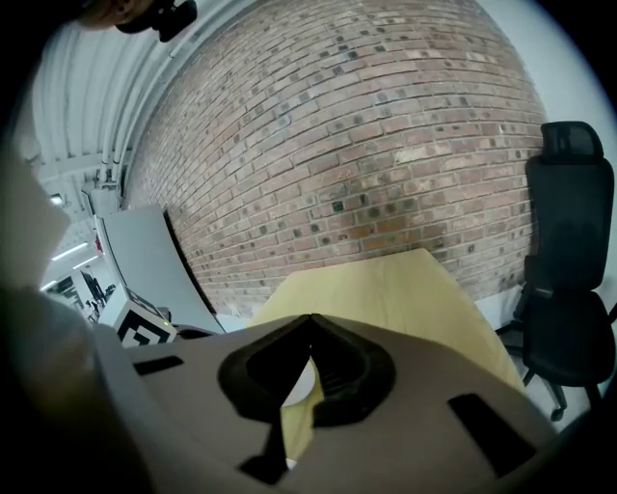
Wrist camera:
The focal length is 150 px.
What's the depth to the surface at <418, 123>, in centimeters? Leave out the unit.
35.7

Can you tell me which is farther away, the surface at <418, 260> or the surface at <224, 252>?
surface at <224, 252>

I'm wondering how far the surface at <442, 246> is from the surface at <201, 202>. Measure in centimeters. Leave out the unit.
131.5

Does the surface at <249, 184> appear closer to the camera than the surface at <201, 202> in this picture? (Y/N)
Y

Say whether the surface at <442, 246> is located less than 28cm from the camera that shot this. (Y/N)
N

Camera-to-surface at <362, 321> range, in centimeters? Leave out the unit.
29.8

